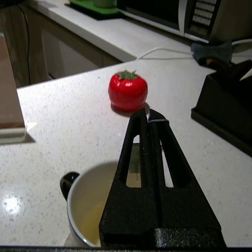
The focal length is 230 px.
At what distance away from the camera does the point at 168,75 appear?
598 mm

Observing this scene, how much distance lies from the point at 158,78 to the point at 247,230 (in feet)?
1.311

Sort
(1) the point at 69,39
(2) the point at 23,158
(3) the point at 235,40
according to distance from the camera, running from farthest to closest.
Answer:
1. (1) the point at 69,39
2. (3) the point at 235,40
3. (2) the point at 23,158

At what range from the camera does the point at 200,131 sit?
0.429 meters

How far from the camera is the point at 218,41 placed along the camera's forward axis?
0.754 metres

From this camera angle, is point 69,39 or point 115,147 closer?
point 115,147

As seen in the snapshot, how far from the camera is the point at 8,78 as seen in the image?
1.062 ft

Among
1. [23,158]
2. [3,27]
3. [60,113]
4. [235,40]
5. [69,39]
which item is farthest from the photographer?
[3,27]

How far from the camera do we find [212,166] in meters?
0.361

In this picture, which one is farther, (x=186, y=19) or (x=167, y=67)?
(x=186, y=19)

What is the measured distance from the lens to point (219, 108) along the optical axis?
15.87 inches

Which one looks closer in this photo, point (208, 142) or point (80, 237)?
point (80, 237)

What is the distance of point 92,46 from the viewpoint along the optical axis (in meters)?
0.891

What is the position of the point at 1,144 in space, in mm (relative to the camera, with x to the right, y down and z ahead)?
(-197, 29, 358)

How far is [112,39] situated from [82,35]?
16.5 cm

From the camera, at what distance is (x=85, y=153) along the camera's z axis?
360 millimetres

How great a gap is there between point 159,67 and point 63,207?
1.553 ft

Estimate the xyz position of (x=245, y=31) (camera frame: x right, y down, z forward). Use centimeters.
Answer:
(43.9, -34.8, 83.2)

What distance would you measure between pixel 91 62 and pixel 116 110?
55.7 cm

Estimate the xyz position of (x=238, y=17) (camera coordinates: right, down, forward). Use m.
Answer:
(0.374, -0.361, 0.754)

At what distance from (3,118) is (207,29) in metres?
0.645

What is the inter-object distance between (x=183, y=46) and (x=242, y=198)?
606 millimetres

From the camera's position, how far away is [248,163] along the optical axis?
376 millimetres
